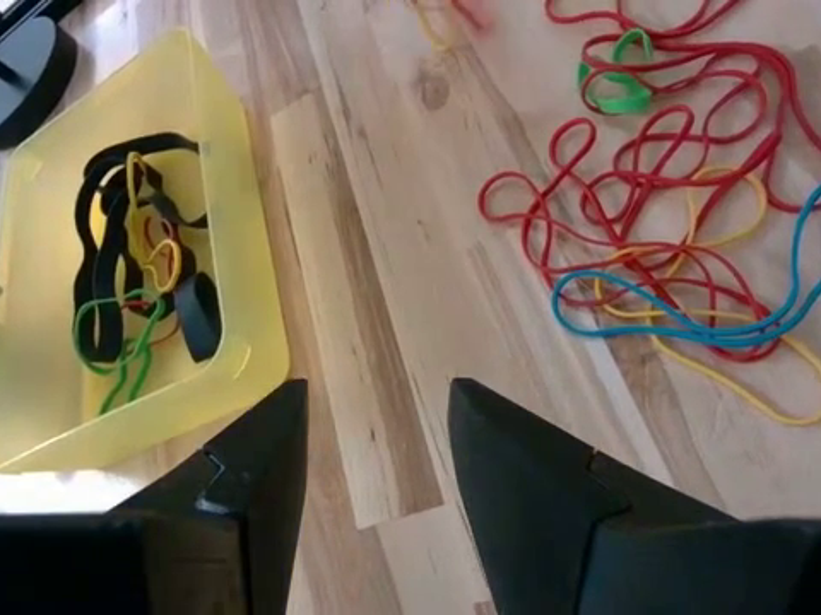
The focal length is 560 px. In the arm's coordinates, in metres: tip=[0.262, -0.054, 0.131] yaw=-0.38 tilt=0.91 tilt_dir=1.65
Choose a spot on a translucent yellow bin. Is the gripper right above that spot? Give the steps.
Translucent yellow bin: pixel (36, 392)
Going straight down, the gripper lands at: (542, 490)
Offset right in the image: about -0.300 m
Offset up in the image: about 0.078 m
Image right, in the arm's axes = (cos(yaw), sin(yaw)) = (cos(-0.38), sin(-0.38)) = (0.929, -0.371)
Image up, in the arm's axes = (-sin(yaw), cos(yaw)) = (0.371, 0.929)
Move = offset right * image right + offset up * image up = -0.300 * (0.929, -0.371) + 0.078 * (0.371, 0.929) = (-0.250, 0.184) m
Target = tip + move = (0.262, -0.054) + (-0.250, 0.184) = (0.012, 0.130) m
Length of the move = sqrt((-0.250)^2 + 0.184^2) = 0.310 m
Lined up (within 0.02 m)? 0.310 >= 0.02, so no
